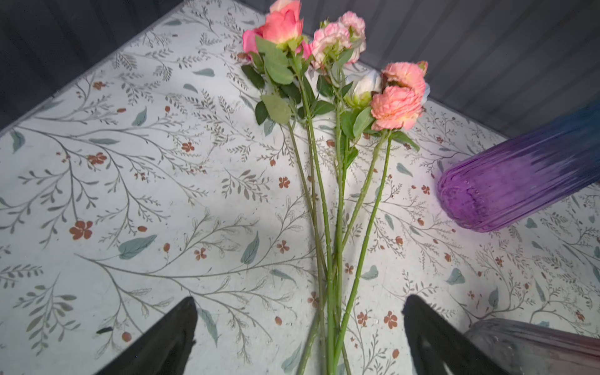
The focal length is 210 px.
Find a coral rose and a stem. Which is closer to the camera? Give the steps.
Coral rose: pixel (397, 107), depth ≈ 29.2 cm
Stem: pixel (386, 137), depth ≈ 33.7 cm
Depths: 29.2 < 33.7
Answer: coral rose
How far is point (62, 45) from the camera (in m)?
0.287
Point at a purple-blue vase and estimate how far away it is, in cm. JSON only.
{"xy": [509, 181], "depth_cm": 25.5}
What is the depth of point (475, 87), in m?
0.466
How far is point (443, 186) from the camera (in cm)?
33.1
